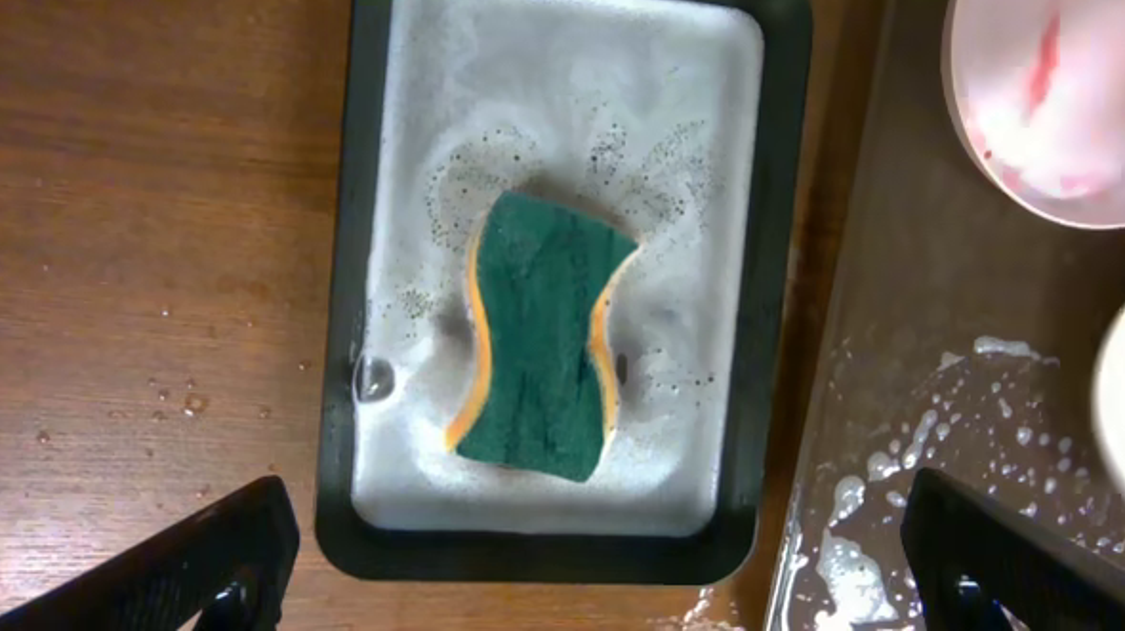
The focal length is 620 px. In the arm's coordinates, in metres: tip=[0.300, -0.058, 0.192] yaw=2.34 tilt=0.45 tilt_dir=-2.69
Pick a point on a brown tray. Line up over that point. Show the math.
Brown tray: at (960, 269)
Going straight down, the gripper lands at: (546, 352)
Offset right in the picture ≈ 0.219 m
Offset up in the picture ≈ 0.037 m
Picture right, in the arm's axes = (cos(yaw), sin(yaw)) = (cos(2.34), sin(2.34)) = (-0.696, 0.718)
Picture up, in the arm's axes = (-sin(yaw), cos(yaw)) = (-0.718, -0.696)
Move = offset right · picture right + offset up · picture up = 0.219 · (-0.696, 0.718) + 0.037 · (-0.718, -0.696) = (-0.179, 0.131) m
Target = tip + move = (0.300, -0.058) + (-0.179, 0.131) = (0.121, 0.073) m
Length of the move = √((-0.179)² + 0.131²) = 0.222 m
Lined up before the move (within 0.02 m)? 0.222 ≥ 0.02, so no
